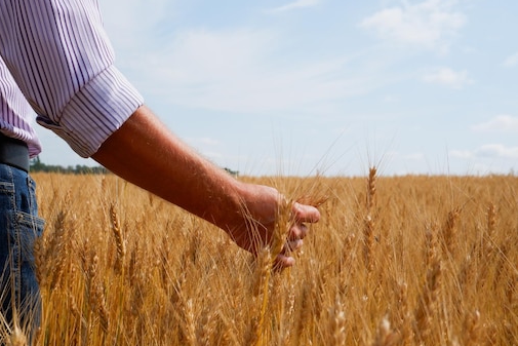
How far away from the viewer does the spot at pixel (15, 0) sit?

It's 46.7 inches away.

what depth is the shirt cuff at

That's 47.0 inches.

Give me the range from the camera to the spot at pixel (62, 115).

47.7 inches or so.

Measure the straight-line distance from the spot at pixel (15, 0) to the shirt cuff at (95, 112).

~7.6 inches

